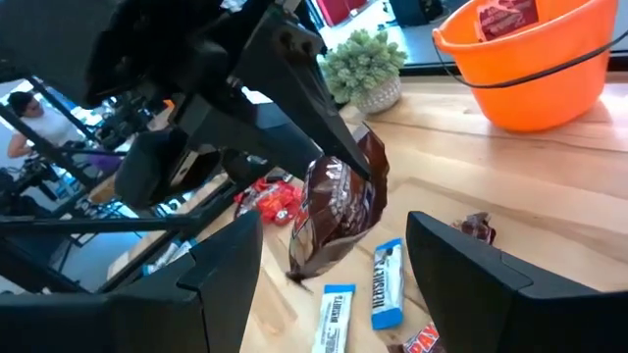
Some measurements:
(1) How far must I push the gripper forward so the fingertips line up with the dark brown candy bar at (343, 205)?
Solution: 0.4 inches
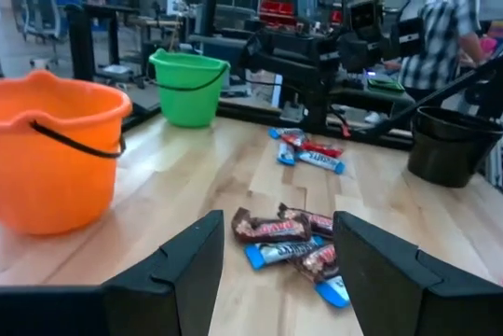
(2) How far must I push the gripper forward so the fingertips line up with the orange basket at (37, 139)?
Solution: 5.4 inches
